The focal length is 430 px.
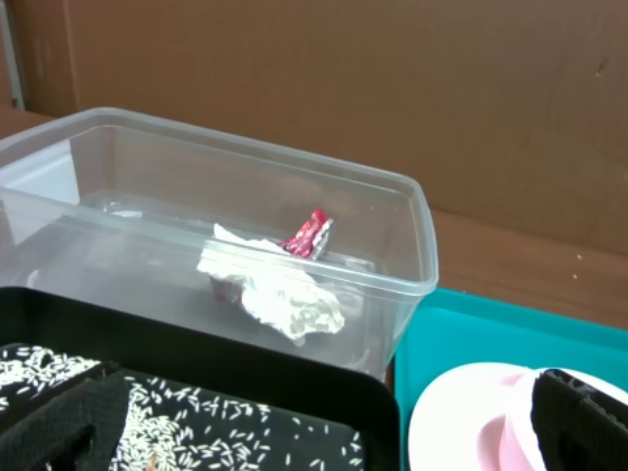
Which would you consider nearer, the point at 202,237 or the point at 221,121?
the point at 202,237

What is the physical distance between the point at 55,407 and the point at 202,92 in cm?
60.2

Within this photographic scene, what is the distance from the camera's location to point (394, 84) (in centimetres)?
54.9

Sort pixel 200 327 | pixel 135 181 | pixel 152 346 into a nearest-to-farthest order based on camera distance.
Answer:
pixel 152 346 → pixel 200 327 → pixel 135 181

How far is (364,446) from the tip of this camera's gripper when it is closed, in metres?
0.20

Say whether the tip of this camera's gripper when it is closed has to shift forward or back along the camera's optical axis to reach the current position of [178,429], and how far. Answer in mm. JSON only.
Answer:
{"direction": "forward", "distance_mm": 159}

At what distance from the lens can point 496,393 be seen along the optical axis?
30.6cm

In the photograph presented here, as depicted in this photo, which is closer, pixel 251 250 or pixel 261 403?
pixel 251 250

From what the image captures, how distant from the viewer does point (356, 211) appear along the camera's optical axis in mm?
414

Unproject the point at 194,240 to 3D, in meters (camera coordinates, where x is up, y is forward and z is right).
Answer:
(-0.003, 0.254, -0.070)

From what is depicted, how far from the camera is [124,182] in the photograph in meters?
0.44

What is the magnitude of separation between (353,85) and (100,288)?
0.40m

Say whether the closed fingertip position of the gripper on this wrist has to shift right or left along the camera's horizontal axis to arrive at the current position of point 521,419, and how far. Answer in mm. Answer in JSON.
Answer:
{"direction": "right", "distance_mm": 128}

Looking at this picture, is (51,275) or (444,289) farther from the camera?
(444,289)

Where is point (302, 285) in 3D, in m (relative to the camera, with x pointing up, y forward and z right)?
(-0.031, 0.266, -0.007)

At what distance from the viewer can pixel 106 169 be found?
0.42 m

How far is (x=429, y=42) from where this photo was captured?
515mm

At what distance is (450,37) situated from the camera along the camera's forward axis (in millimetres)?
507

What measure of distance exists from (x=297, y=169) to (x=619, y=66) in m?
0.41

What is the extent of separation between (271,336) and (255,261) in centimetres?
7.6

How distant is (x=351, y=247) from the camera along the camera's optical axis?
1.431 ft

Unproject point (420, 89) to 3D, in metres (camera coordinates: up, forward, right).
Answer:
(0.189, 0.544, 0.139)

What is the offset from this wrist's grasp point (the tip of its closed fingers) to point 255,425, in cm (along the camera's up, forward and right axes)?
(-8.5, 17.0, -3.9)

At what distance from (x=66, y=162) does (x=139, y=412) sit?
0.739 ft

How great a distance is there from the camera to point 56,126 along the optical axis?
0.35m

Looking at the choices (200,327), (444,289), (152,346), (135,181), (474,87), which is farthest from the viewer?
(474,87)

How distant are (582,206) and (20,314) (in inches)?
25.39
